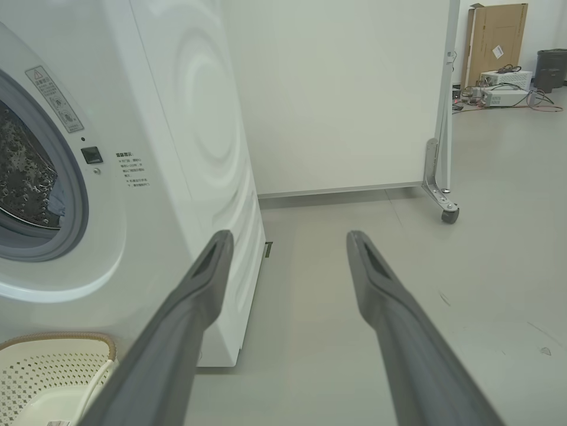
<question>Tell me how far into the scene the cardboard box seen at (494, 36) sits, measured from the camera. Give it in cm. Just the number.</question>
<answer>247</answer>
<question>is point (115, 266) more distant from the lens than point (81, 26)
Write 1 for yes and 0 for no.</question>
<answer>1</answer>
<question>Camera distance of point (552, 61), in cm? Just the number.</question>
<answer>225</answer>
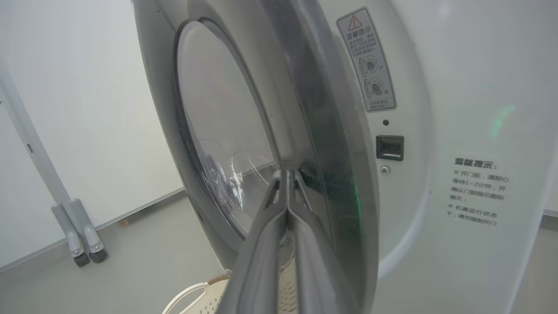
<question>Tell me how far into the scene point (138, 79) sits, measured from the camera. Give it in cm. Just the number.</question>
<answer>93</answer>
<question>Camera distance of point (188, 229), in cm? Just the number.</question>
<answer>94</answer>
